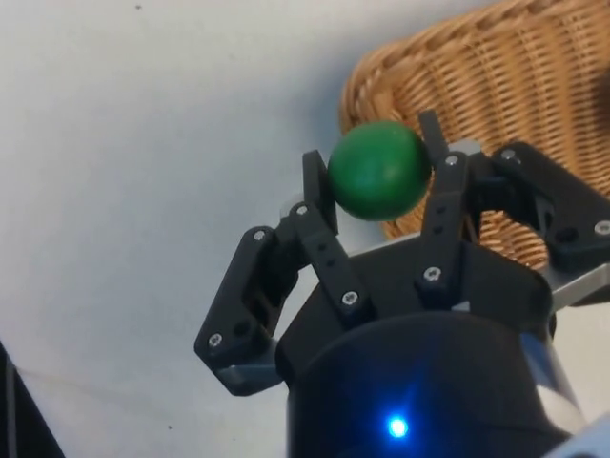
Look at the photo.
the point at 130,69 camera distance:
34.9cm.
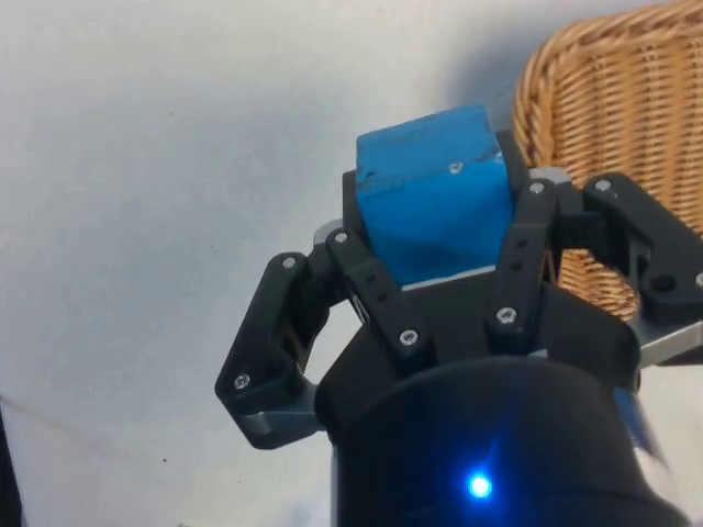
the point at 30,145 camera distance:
38.2cm.
